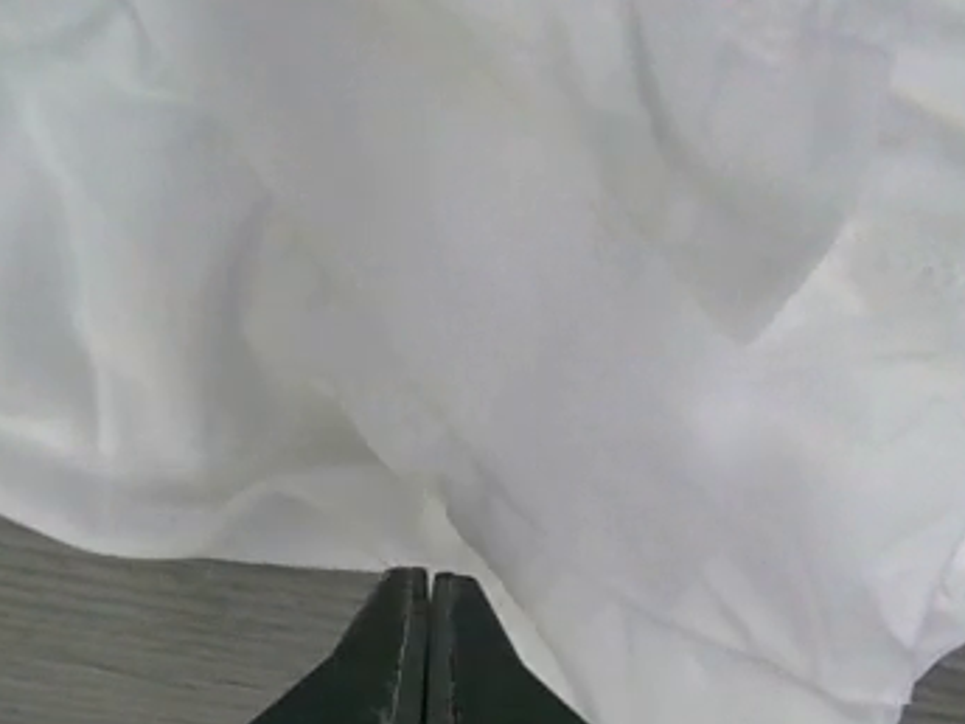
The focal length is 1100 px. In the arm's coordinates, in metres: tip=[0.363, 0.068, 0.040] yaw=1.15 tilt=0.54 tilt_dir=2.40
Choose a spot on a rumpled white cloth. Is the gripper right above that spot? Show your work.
Rumpled white cloth: at (475, 217)
Where the gripper would land: (409, 542)
Error right in the picture: about 0.010 m
Error up in the picture: about 0.048 m
Picture right, in the arm's axes = (cos(yaw), sin(yaw)) = (cos(1.15), sin(1.15)) = (0.408, 0.913)
Picture up, in the arm's axes = (-sin(yaw), cos(yaw)) = (-0.913, 0.408)
Move = error right * picture right + error up * picture up = 0.010 * (0.408, 0.913) + 0.048 * (-0.913, 0.408) = (-0.040, 0.029) m
Goal = tip + move = (0.363, 0.068) + (-0.040, 0.029) = (0.323, 0.097) m
Distance to move = sqrt((-0.040)^2 + 0.029^2) = 0.049 m
Lined up (within 0.02 m)? 0.049 >= 0.02, so no
